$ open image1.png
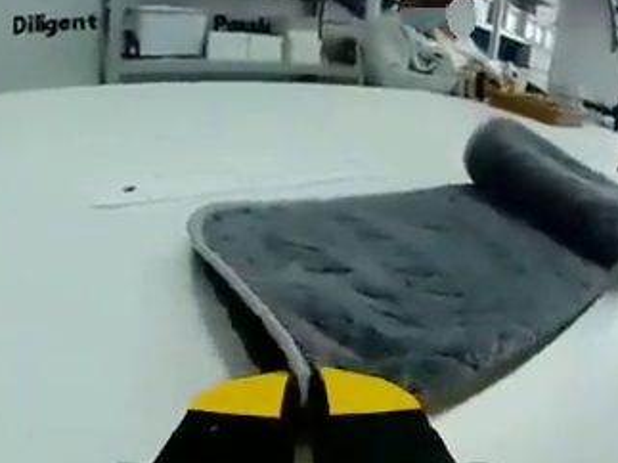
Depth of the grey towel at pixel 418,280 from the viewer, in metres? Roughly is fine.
0.20 meters
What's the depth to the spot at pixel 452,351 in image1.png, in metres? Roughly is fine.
0.16 meters
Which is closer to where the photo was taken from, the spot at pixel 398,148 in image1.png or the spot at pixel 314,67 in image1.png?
the spot at pixel 398,148 in image1.png
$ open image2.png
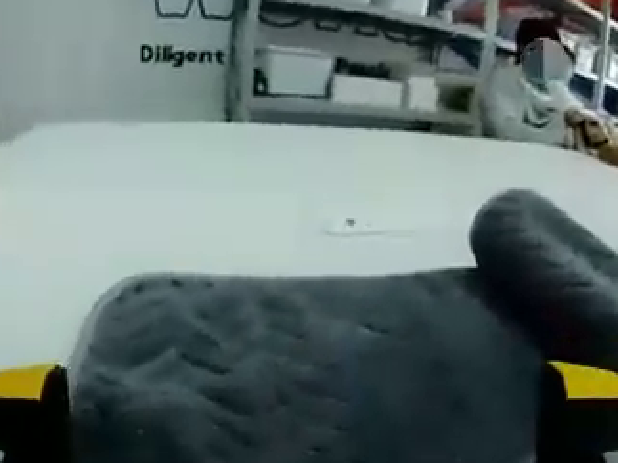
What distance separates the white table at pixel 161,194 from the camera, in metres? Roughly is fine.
0.42 meters
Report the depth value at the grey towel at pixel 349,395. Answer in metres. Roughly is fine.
0.17 meters
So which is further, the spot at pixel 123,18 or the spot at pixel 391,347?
the spot at pixel 123,18
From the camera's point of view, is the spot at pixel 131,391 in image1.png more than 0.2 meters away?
no
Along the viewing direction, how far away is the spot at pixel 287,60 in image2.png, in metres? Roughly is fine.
2.09 meters
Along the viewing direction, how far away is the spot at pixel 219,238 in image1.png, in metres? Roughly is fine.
0.22 meters
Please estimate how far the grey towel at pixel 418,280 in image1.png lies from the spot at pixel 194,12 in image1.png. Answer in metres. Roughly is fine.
2.15 meters
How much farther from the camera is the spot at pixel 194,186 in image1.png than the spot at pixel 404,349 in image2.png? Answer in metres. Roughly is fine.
0.11 meters
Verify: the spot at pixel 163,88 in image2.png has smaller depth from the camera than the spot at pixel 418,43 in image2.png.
yes
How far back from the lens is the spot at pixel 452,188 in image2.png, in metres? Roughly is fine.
0.56 meters
